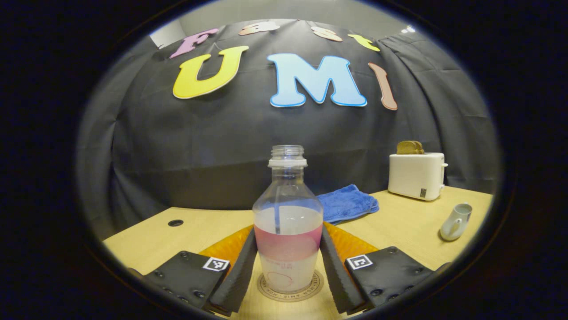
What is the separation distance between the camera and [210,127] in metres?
0.428

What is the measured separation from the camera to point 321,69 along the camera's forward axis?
1.440 feet

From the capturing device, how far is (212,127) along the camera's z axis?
16.88 inches

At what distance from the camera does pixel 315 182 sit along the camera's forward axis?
0.470 meters

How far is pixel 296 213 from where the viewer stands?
98 mm

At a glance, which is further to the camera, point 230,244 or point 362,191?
point 362,191

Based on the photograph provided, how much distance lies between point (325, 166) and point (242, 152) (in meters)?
0.278

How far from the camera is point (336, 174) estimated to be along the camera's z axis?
47.2cm

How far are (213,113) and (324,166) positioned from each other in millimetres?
442

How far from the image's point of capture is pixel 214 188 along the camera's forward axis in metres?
0.447

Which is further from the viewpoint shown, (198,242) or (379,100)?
(379,100)

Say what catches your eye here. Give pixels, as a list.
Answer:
- water bottle (288, 231)
- coaster (290, 296)

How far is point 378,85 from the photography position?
18.19 inches

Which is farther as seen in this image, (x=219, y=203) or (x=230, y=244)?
(x=219, y=203)

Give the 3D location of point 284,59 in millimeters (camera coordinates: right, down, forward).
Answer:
(0, -476, 429)

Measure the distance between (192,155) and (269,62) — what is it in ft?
1.648

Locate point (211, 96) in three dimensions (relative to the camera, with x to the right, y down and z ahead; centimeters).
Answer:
(-27.1, -27.8, 42.1)

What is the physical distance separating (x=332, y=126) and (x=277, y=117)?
193 mm
